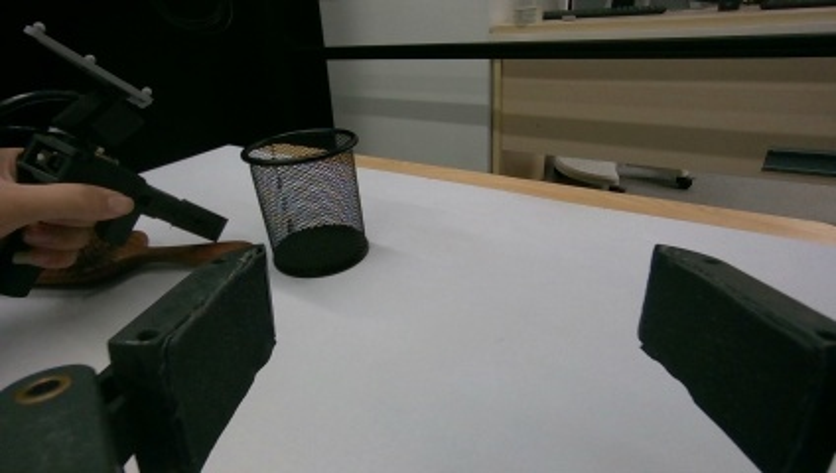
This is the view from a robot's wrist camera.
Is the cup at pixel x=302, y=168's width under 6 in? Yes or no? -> Yes.
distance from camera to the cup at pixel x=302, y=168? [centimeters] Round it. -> Roughly 30 cm from the viewpoint.
